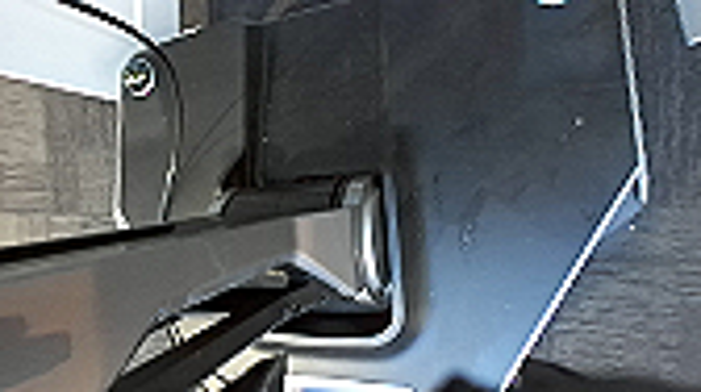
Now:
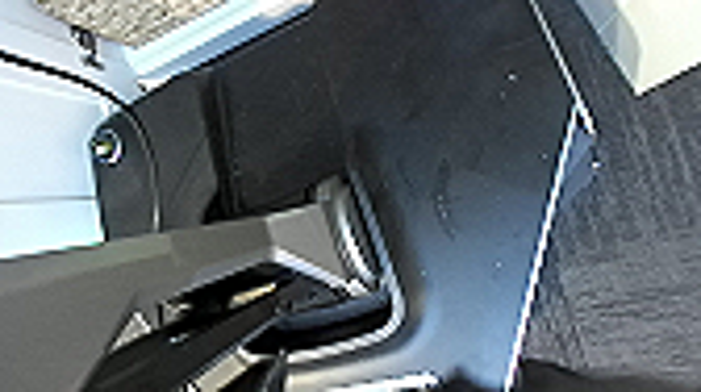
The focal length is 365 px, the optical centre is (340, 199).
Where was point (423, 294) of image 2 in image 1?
[424, 312]
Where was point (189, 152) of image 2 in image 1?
[222, 106]
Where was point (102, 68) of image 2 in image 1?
out of view
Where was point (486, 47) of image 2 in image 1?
[560, 81]
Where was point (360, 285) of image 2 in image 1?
[368, 295]
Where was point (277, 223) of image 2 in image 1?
[307, 227]
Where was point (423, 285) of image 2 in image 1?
[426, 304]
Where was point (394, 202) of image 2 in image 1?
[420, 215]
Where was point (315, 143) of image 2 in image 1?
[352, 131]
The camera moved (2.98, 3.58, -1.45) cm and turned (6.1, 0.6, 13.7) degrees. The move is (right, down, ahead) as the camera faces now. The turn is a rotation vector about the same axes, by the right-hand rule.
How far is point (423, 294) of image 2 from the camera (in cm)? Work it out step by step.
Match in image 1: (424, 312)
Lens distortion: small
Corrected for the turn = (424, 312) rotated by (-6.1, -0.6, -13.7) degrees = (453, 332)
Parallax in y = 332 - 294 = 38 px
Pixels from centre = 332 - 199 = 133 px
Depth = (focal length * move down - pixels from centre * move ahead) / parallax = (365 * 3.58 - 133 * (-1.45)) / 38 = (1306.7 - (-192.85)) / 38 = 1499.55 / 38 = 39.5 cm
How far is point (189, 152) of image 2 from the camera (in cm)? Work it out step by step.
Match in image 1: (222, 106)
Lens distortion: small
Corrected for the turn = (222, 106) rotated by (-6.1, -0.6, -13.7) degrees = (206, 176)
Parallax in y = 176 - 152 = 24 px
Pixels from centre = 176 - 199 = -23 px
Depth = (focal length * move down - pixels from centre * move ahead) / parallax = (365 * 3.58 - (-23) * (-1.45)) / 24 = (1306.7 - 33.35) / 24 = 1273.35 / 24 = 53.1 cm
